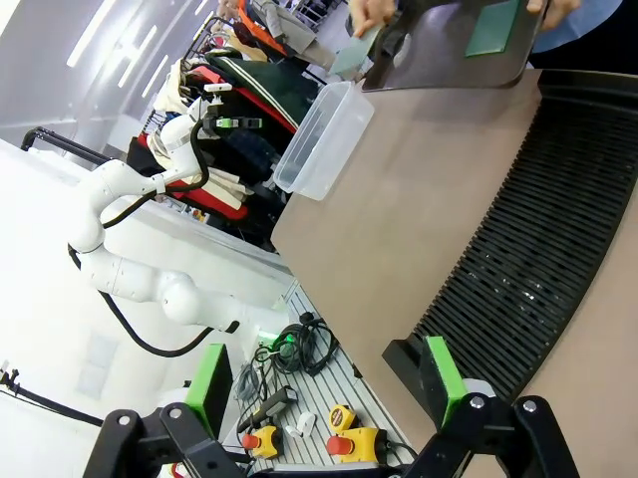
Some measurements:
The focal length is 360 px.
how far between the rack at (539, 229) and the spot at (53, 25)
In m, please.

3.08 m

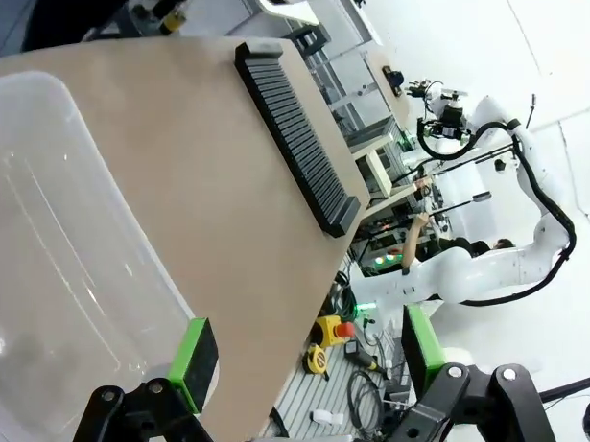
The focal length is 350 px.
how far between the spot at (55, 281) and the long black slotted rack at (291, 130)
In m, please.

0.61 m

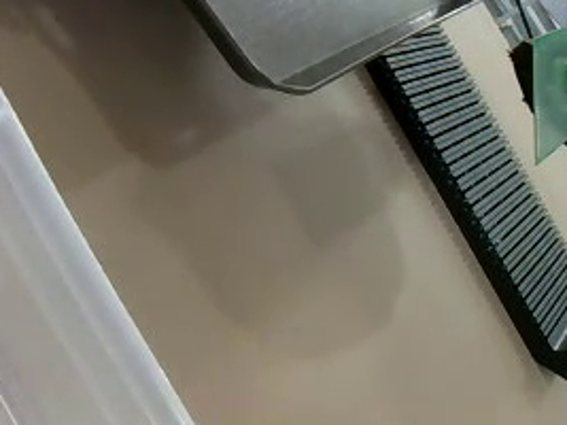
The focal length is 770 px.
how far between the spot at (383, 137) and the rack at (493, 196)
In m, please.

0.16 m

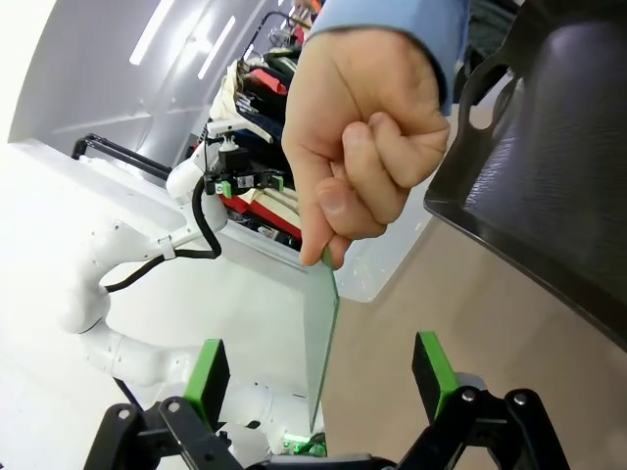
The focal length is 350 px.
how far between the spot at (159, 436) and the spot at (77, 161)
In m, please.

2.23 m

